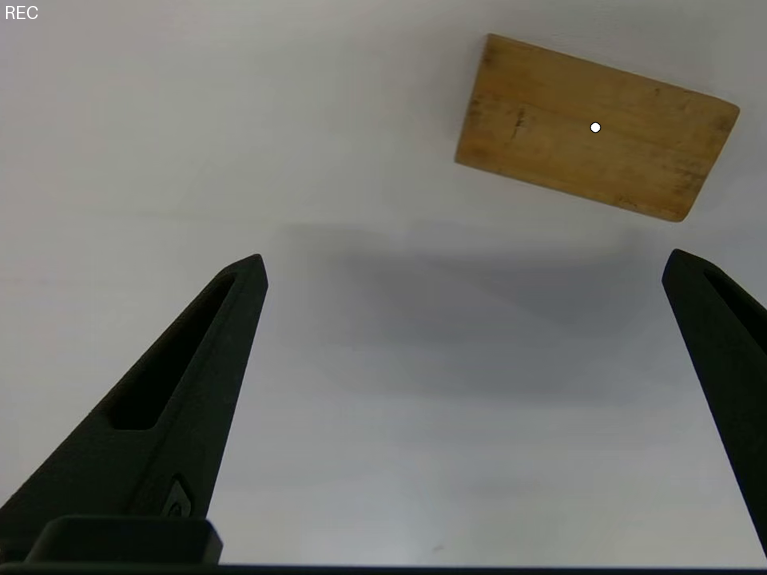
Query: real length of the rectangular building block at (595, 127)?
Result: 0.066 meters
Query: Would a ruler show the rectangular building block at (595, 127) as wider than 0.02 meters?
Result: yes
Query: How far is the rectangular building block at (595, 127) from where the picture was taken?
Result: 0.134 meters
